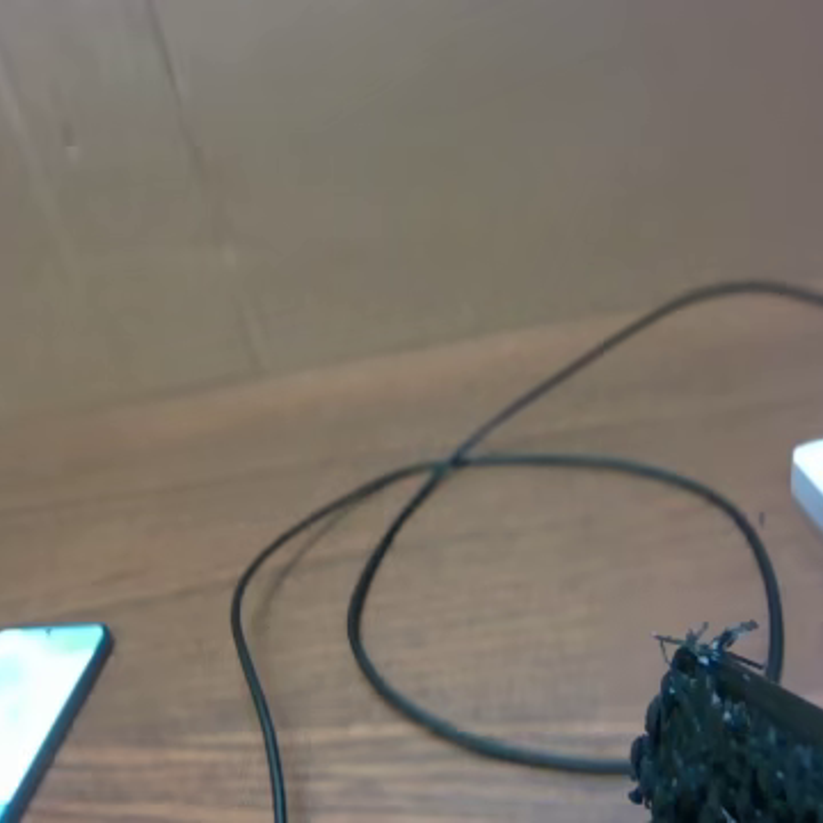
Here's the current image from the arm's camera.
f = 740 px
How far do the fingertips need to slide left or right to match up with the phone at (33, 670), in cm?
Left 14.1 cm
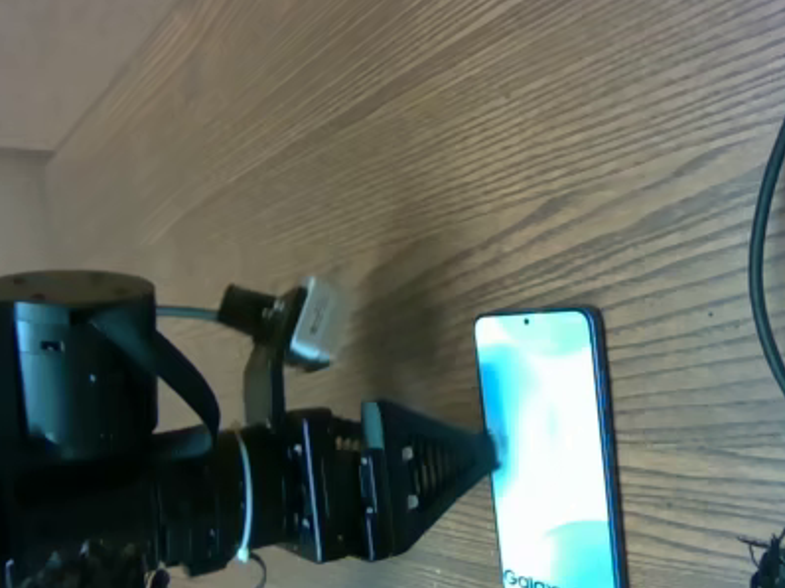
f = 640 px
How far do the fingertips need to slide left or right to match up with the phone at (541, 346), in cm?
Right 4.3 cm
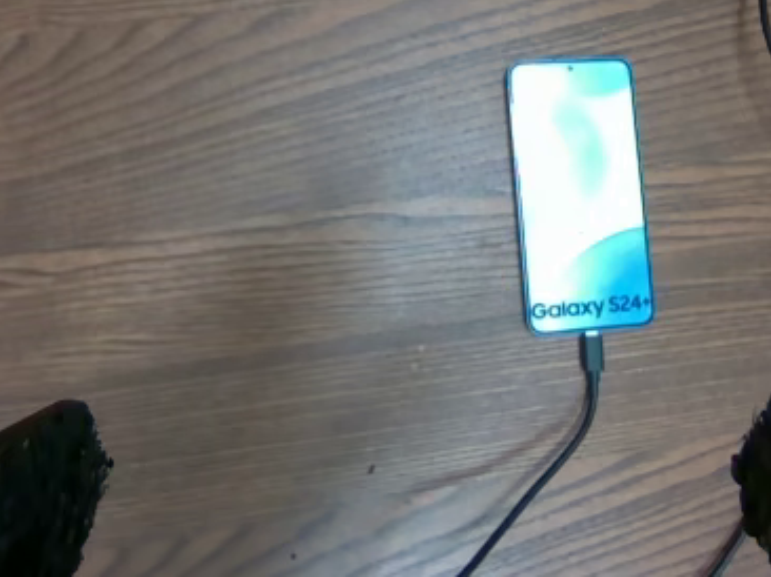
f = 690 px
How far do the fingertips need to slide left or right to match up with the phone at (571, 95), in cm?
Right 8.0 cm
